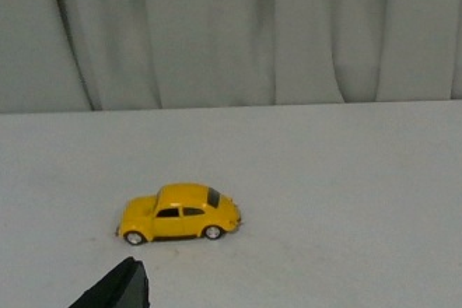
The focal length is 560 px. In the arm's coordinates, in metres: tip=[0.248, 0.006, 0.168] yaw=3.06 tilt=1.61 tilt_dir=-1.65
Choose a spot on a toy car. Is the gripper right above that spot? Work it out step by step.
Toy car: pixel (179, 212)
Where the gripper would land: below the image
Offset right in the image ≈ -0.115 m
Offset up in the image ≈ 0.304 m
Image right, in the arm's axes = (cos(yaw), sin(yaw)) = (cos(3.06), sin(3.06)) = (-0.997, 0.082)
Image up, in the arm's axes = (-sin(yaw), cos(yaw)) = (-0.082, -0.997)
Move = offset right · image right + offset up · image up = -0.115 · (-0.997, 0.082) + 0.304 · (-0.082, -0.997) = (0.090, -0.313) m
Target = tip + move = (0.248, 0.006) + (0.090, -0.313) = (0.338, -0.307) m
Length of the move = √(0.090² + (-0.313)²) = 0.326 m
Lined up (within 0.02 m)? 0.326 ≥ 0.02, so no
